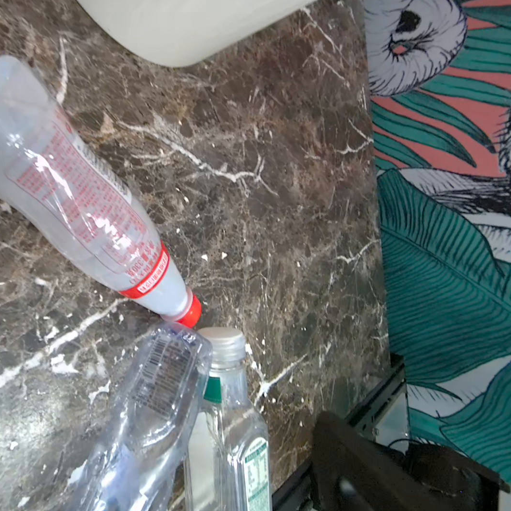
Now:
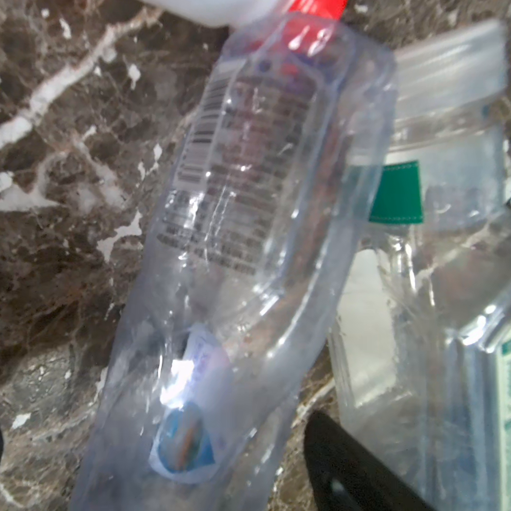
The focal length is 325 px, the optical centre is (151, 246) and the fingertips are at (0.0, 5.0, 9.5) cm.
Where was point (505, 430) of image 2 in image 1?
[249, 502]
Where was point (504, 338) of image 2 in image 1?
[245, 455]
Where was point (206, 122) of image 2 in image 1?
[155, 356]
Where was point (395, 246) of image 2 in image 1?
[215, 412]
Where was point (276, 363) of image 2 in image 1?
[169, 456]
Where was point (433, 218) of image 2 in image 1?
[225, 401]
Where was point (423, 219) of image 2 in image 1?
[222, 401]
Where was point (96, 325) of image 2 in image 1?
[78, 440]
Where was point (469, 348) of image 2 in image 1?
[235, 460]
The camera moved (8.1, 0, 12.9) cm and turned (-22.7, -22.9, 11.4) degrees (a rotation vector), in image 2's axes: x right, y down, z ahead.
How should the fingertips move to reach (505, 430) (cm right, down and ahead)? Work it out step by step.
Same point in image 1: (249, 502)
Lens distortion: small, but non-square pixels can throw off triangulation
Estimated depth ≈ 10.0 cm
Right of the camera ≈ 10.9 cm
Down from the camera ≈ 5.3 cm
From the fingertips = (right, down, depth) − fingertips = (10.9, 5.3, 10.0) − (0.0, 5.0, 9.5) = (10.9, 0.3, 0.5) cm
Would the fingertips close on that exact spot? no
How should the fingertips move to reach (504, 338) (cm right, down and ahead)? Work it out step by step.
Same point in image 1: (245, 455)
Lens distortion: small
Corrected for the turn = (245, 455) rotated by (22.7, 22.9, -11.4) degrees = (417, 294)
Shift in x = 417 − 504 = -87 px
Pixels from centre = 417 − 151 = 266 px
Depth = (focal length × move right − pixels from centre × move ahead) / shift = (325 × 8.1 − 266 × 12.9) / (-87) = (2632.5 − 3431.4) / (-87) = -798.9 / (-87) = 9.2 cm
Right of the camera = (x − centre x) × depth / focal length = (504 − 151) × 9.2 / 325 = 10.0 cm
Down from the camera = (y − centre y) × depth / focal length = (338 − 246) × 9.2 / 325 = 2.6 cm
From the fingertips = (right, down, depth) − fingertips = (10.0, 2.6, 9.2) − (0.0, 5.0, 9.5) = (10.0, -2.4, -0.3) cm
Would the fingertips close on that exact spot? no
